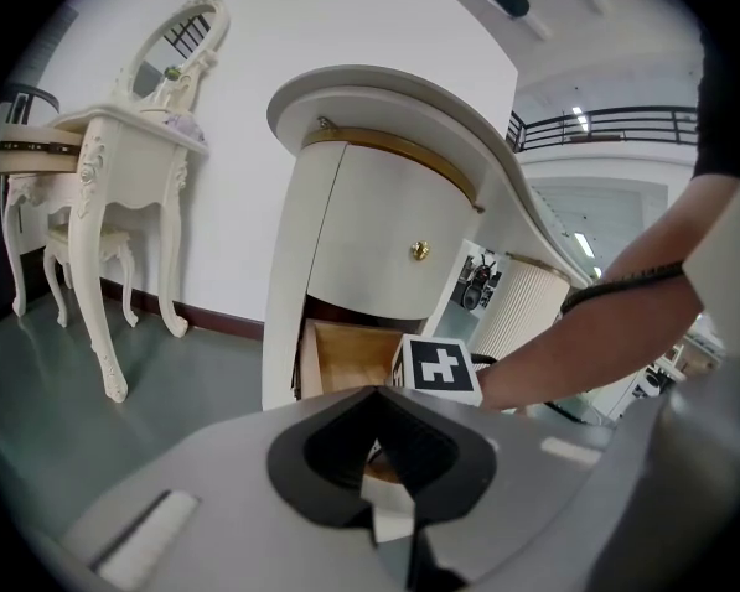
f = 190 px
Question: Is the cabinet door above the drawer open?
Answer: No, it's closed.

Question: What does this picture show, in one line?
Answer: A wrist-type camera view of a gripper by a pale curved cabinet with an open drawer, with someone's arm reaching in from the right and a cream dressing table on the left.

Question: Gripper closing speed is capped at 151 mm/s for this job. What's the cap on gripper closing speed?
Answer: The gripper closing speed is capped at 151 mm/s.

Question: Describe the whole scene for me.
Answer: A gripper with dark fingertips is in front of a pale curved cabinet that has a closed door and an open wooden drawer below it. A person's arm reaches in from the right, next to a white cube with a black-and-white marker on it. On the left, an ornate cream dressing table with an oval mirror stands against a white wall on a grey-green floor.

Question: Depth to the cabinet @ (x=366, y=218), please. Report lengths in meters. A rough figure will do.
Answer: Approx. 0.23 m.

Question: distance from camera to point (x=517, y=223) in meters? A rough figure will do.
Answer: Approx. 0.32 m.

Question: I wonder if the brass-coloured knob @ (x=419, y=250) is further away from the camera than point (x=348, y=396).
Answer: Yep.

